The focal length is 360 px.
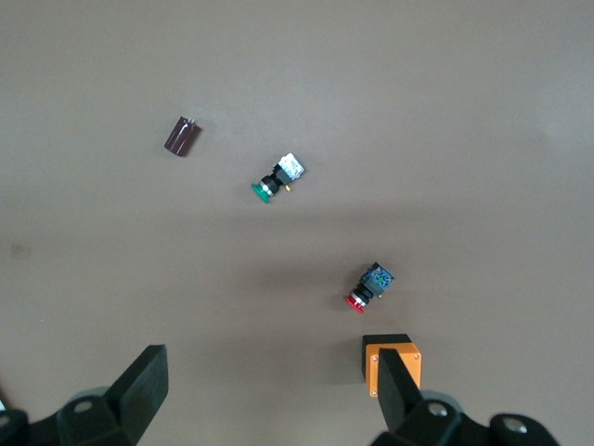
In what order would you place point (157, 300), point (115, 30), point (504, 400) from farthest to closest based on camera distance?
point (504, 400) > point (157, 300) > point (115, 30)

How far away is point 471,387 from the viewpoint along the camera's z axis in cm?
61.8

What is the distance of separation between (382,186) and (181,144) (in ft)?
1.00

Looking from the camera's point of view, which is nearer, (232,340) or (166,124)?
(166,124)

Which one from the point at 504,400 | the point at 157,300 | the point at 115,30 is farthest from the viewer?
the point at 504,400

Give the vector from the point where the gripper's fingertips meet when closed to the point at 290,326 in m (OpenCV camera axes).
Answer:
(-0.005, 0.108, 0.428)

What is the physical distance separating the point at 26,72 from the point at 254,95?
1.085 ft

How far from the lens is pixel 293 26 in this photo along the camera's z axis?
51.0cm

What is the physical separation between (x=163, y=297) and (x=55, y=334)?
0.19 metres

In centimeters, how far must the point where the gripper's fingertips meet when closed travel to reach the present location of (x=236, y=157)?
41.9

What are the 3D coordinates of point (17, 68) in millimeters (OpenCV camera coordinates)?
(-407, -225, 514)

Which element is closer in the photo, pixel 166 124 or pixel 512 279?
pixel 166 124

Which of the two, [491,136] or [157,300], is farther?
[157,300]

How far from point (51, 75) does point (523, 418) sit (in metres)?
0.65

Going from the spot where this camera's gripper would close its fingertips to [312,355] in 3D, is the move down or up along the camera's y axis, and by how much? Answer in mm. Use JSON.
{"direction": "down", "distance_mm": 160}

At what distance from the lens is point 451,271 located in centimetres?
58.1

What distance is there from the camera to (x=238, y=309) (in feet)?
1.92

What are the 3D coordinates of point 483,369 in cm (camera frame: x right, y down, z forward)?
(31.6, 24.9, 61.2)

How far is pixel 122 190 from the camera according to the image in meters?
0.55

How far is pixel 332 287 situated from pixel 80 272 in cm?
40.5

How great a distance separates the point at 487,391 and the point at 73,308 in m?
0.71

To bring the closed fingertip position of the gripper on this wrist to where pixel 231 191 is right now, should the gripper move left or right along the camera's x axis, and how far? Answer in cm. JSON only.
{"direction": "left", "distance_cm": 9.3}

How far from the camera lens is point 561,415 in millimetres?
630

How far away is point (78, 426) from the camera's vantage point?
0.10 metres

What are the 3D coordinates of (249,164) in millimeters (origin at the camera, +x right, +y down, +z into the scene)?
(-76, -90, 544)

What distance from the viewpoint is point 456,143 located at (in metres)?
0.54

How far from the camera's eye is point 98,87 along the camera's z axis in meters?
0.52
